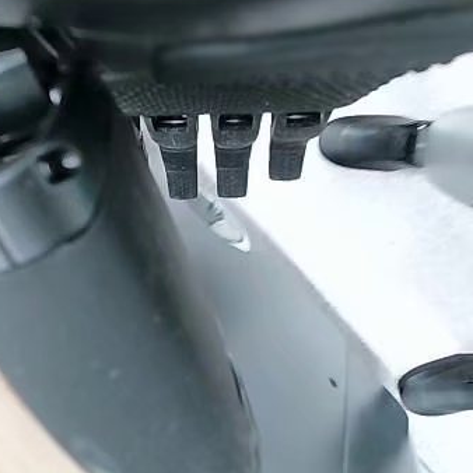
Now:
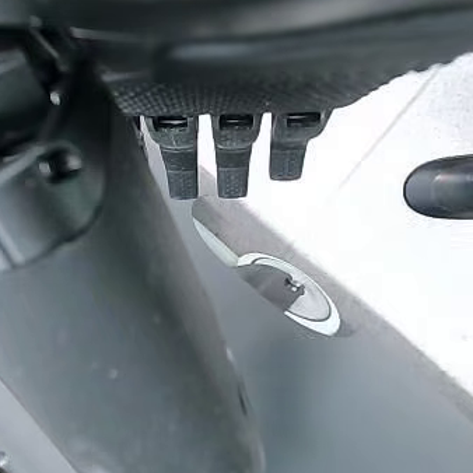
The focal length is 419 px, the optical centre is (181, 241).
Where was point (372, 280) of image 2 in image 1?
[282, 221]
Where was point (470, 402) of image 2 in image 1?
[345, 330]
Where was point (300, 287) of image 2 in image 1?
[221, 221]
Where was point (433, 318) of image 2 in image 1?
[325, 256]
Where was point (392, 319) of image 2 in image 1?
[294, 256]
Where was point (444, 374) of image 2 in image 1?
[328, 305]
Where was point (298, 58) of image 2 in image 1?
on the gripper
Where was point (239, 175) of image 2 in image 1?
on the gripper
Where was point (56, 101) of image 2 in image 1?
on the gripper
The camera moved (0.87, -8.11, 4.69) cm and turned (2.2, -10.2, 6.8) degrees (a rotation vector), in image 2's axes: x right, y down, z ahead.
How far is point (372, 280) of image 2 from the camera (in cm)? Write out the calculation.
Match in image 1: (282, 221)
Lens distortion: small
Corrected for the turn = (282, 221) rotated by (-2.2, 10.2, -6.8) degrees = (363, 219)
Disparity in y = 219 - 280 = -61 px
Pixels from centre = 219 - 241 = -22 px
Depth = (focal length * move down - pixels from centre * move ahead) / disparity = (419 * (-8.11) - (-22) * 4.69) / (-61) = (-3398.09 - (-103.18)) / (-61) = -3294.91 / (-61) = 54.0 cm
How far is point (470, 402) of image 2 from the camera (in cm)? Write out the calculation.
Match in image 1: (345, 330)
Lens distortion: small
Corrected for the turn = (345, 330) rotated by (-2.2, 10.2, -6.8) degrees = (452, 329)
Disparity in y = 329 - 402 = -73 px
Pixels from centre = 329 - 241 = 88 px
Depth = (focal length * move down - pixels from centre * move ahead) / disparity = (419 * (-8.11) - 88 * 4.69) / (-73) = (-3398.09 - 412.72) / (-73) = -3810.81 / (-73) = 52.2 cm
